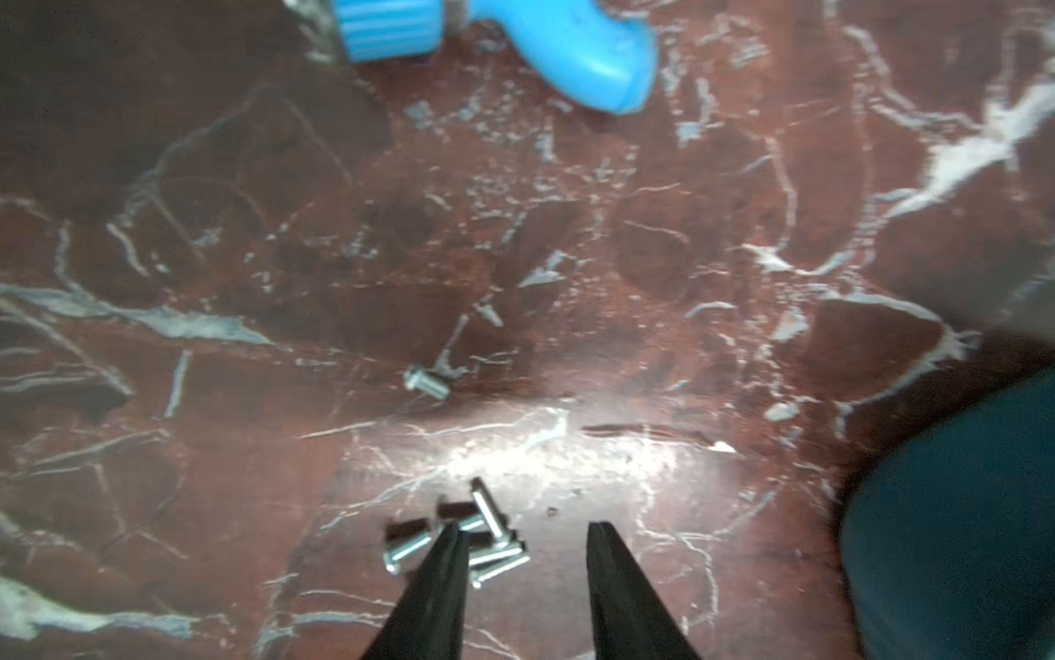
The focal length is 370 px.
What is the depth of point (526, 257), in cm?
11.8
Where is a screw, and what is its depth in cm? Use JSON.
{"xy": [419, 381], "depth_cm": 12.2}
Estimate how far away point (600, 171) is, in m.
0.115
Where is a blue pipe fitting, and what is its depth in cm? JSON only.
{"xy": [595, 56], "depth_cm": 9.0}
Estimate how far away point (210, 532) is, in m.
0.124
